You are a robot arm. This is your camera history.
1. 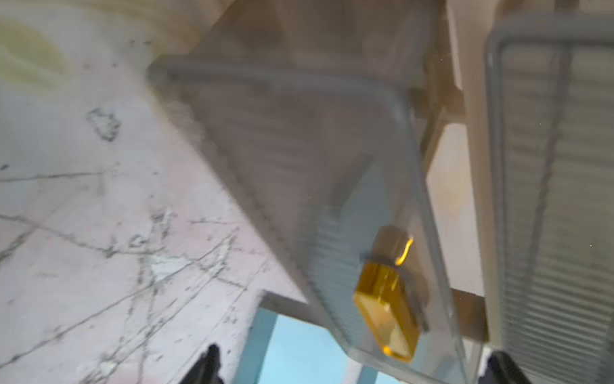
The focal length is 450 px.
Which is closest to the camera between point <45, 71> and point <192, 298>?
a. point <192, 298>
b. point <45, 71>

b. point <45, 71>

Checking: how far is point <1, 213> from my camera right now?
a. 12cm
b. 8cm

a. 12cm

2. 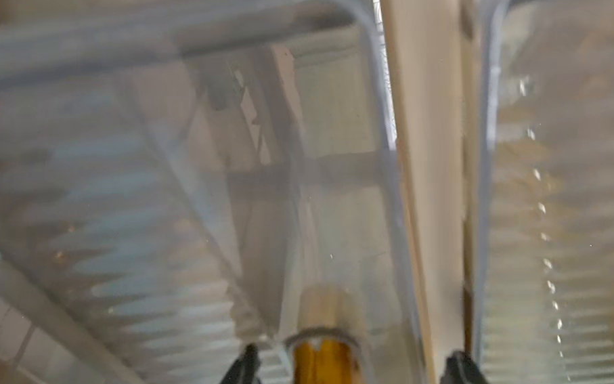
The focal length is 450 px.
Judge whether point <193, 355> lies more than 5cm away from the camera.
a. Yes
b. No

a. Yes

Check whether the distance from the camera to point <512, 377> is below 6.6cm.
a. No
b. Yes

a. No

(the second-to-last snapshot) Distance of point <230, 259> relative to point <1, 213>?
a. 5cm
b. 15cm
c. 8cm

c. 8cm

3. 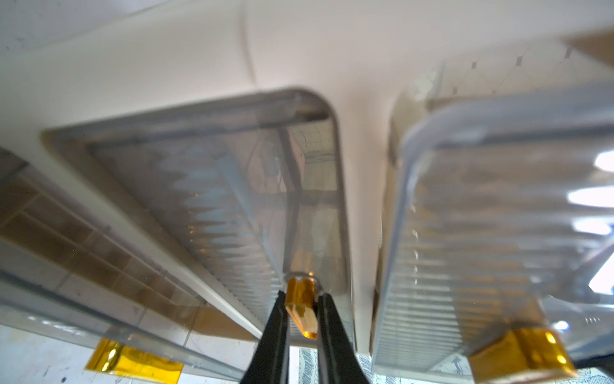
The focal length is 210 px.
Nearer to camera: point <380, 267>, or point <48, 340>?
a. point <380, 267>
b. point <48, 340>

a. point <380, 267>

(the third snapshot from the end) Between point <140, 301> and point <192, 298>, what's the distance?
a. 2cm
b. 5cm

a. 2cm

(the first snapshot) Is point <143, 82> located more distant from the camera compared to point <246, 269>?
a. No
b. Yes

a. No

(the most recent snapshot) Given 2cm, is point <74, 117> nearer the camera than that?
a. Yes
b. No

b. No

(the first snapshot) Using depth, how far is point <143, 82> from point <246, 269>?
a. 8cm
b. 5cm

a. 8cm

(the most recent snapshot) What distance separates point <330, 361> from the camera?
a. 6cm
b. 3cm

a. 6cm

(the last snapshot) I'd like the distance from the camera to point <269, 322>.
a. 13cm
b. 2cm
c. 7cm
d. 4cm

c. 7cm

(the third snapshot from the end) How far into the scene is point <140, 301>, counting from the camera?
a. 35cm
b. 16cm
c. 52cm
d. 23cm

b. 16cm

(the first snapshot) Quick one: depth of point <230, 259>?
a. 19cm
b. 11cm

a. 19cm

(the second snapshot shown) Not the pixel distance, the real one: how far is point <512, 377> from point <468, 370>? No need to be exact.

3cm.

